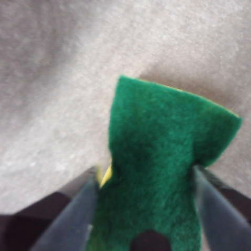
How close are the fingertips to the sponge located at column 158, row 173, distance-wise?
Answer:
Approximately 1.5 cm
